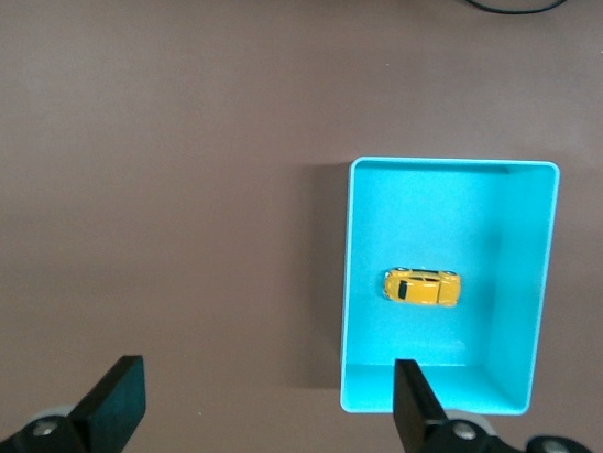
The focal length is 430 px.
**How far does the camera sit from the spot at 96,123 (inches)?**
Around 22.3 inches

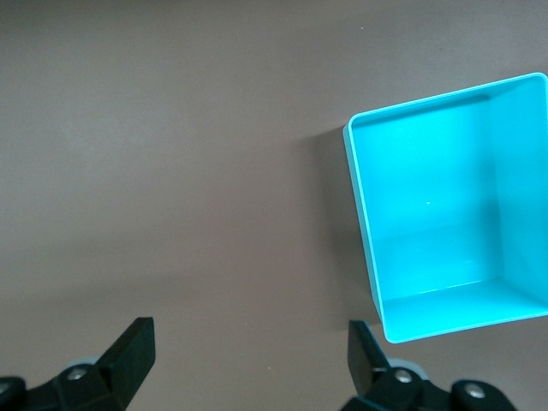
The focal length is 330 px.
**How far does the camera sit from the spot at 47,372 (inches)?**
Around 23.4 inches

